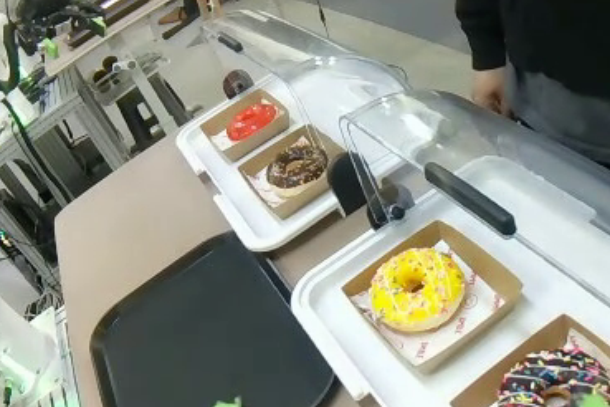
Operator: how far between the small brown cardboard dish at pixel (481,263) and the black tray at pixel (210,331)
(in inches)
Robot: 12.8
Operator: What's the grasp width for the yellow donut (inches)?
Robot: 3.6
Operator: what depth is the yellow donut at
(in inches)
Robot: 22.8
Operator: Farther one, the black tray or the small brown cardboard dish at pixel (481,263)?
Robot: black tray
